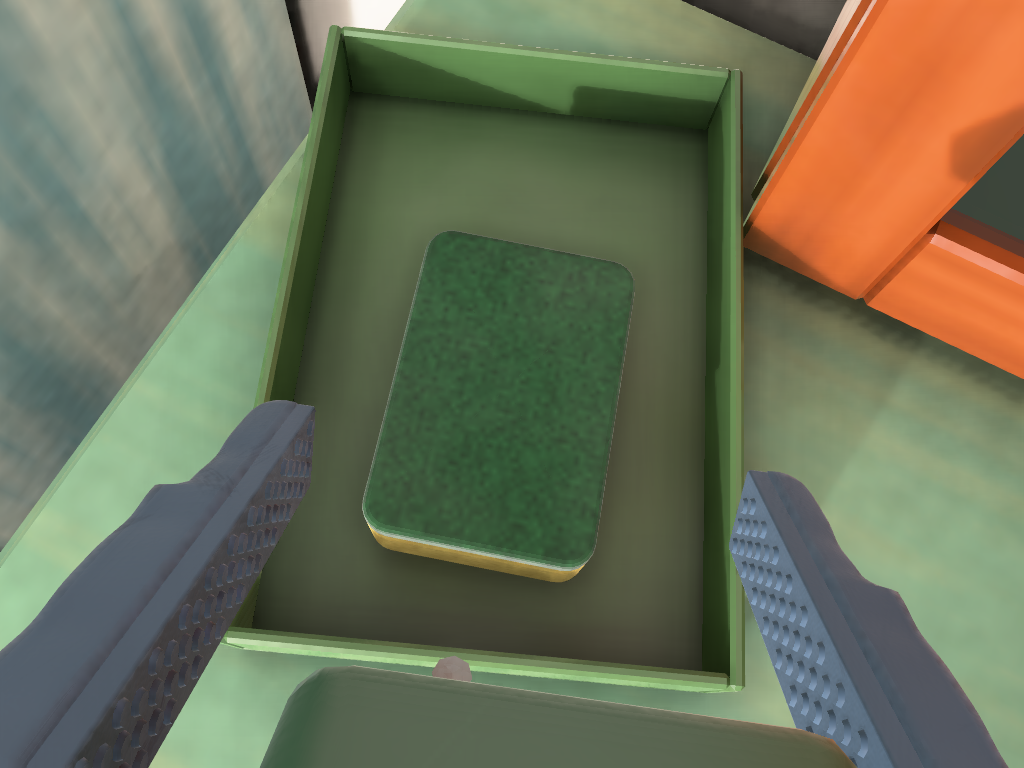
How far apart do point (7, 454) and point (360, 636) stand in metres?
0.287

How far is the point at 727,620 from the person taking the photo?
23.9 centimetres

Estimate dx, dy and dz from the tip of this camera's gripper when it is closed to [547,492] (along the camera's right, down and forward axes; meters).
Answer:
(0.007, 0.012, 0.076)

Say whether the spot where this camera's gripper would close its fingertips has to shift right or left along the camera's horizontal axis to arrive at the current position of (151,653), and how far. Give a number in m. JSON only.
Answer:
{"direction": "left", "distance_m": 0.042}

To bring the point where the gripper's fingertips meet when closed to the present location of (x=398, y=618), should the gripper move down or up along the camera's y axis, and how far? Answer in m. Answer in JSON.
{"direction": "down", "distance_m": 0.052}

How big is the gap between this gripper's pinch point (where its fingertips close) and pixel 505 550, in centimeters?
7.5

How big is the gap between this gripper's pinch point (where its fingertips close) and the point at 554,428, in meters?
0.083

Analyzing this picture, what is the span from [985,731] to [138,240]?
45.8 cm

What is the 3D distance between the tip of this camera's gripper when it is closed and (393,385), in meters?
0.094

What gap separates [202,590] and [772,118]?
0.292 metres

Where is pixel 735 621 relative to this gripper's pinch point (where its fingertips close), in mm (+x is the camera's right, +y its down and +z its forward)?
(57, 46, 68)

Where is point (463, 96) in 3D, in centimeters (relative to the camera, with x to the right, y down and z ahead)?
(-1.8, -10.4, 32.0)

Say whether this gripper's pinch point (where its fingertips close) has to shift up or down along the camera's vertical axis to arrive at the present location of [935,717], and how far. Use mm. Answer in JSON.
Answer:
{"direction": "down", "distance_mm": 21}

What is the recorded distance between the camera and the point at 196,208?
0.504 meters

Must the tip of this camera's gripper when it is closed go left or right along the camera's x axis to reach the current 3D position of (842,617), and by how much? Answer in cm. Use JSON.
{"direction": "right", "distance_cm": 4.2}

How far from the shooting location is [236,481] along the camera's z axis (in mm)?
132

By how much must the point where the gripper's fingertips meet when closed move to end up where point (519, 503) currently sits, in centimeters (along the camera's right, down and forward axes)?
(-0.1, 1.5, 7.5)

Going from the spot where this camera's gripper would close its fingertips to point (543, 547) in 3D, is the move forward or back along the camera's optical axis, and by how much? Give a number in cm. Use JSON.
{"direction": "forward", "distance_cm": 7.1}

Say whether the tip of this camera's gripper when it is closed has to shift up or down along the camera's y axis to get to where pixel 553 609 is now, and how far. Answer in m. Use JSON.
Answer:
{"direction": "down", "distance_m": 0.050}

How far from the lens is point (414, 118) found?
0.322 m
